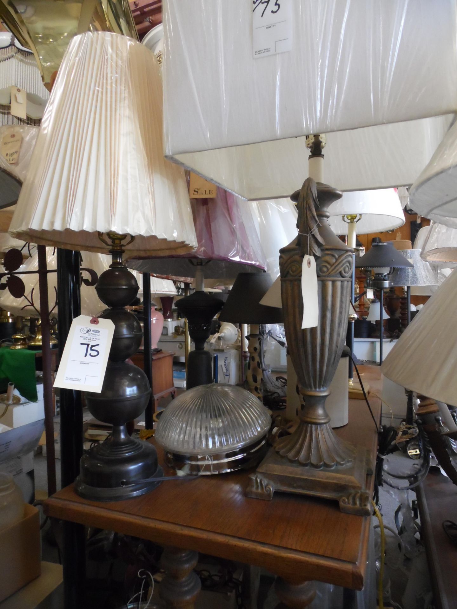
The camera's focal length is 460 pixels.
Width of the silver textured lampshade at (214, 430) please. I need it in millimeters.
Roughly 201 mm.
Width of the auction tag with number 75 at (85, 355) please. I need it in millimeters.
Roughly 69 mm.
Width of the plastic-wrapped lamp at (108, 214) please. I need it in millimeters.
Roughly 270 mm.
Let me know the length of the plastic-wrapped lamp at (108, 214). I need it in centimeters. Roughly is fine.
Maybe 69 cm.
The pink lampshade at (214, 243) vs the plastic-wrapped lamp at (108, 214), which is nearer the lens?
Should be the plastic-wrapped lamp.
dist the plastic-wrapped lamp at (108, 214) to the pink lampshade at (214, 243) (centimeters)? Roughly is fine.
About 33 cm apart.
